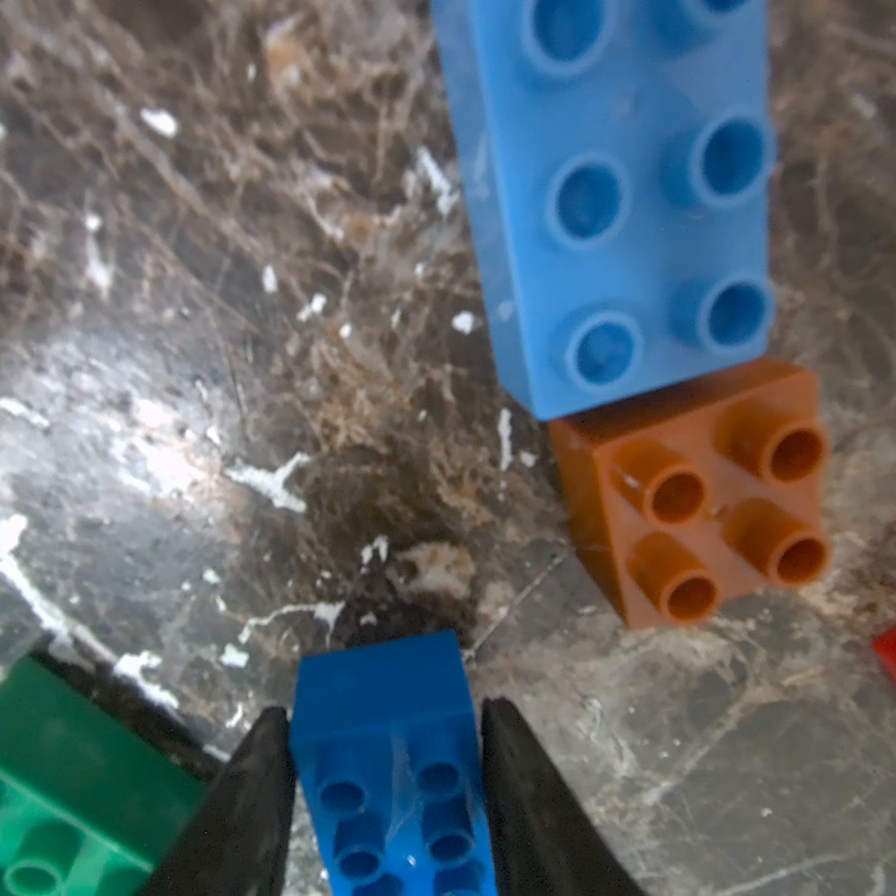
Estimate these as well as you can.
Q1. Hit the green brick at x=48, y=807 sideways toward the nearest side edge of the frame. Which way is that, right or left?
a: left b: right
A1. a

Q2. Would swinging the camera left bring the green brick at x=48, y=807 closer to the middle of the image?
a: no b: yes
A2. b

